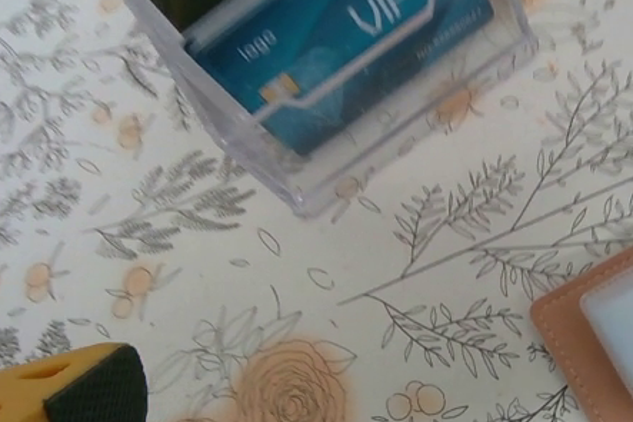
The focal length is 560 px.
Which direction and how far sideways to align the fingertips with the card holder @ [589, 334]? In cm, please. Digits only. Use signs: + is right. 5.5
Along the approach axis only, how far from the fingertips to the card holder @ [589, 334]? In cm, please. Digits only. 6.2
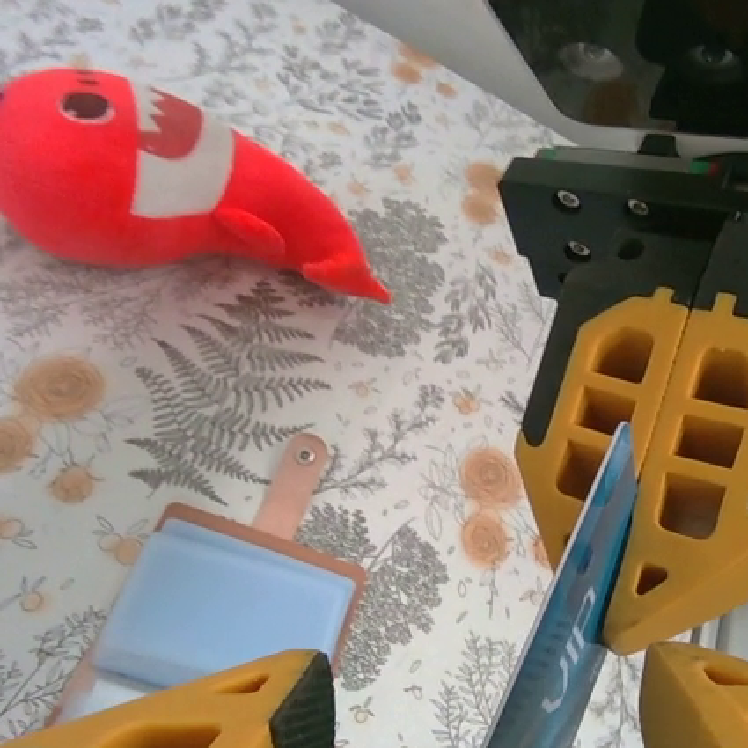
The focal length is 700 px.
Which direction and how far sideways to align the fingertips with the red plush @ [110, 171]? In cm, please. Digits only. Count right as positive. -18.0
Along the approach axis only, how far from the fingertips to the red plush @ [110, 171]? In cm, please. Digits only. 28.0
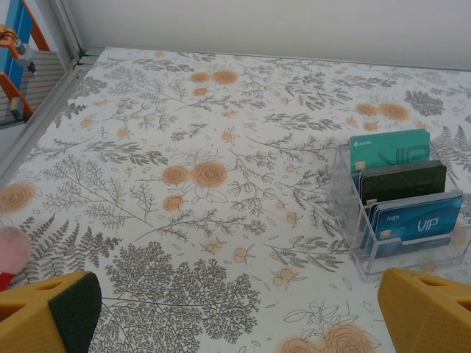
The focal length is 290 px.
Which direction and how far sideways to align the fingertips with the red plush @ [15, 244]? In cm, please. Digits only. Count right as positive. -18.7
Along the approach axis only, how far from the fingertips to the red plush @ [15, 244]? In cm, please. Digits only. 12.3
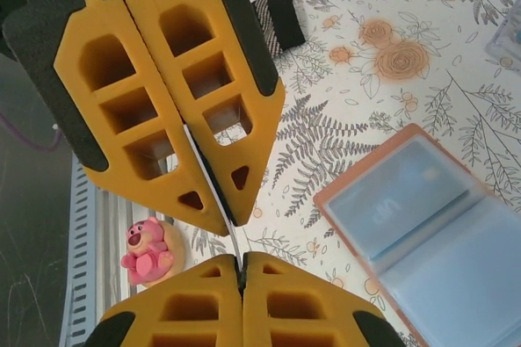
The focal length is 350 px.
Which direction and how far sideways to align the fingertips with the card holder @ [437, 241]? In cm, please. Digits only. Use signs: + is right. 13.6
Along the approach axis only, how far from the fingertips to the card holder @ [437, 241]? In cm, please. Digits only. 11.5
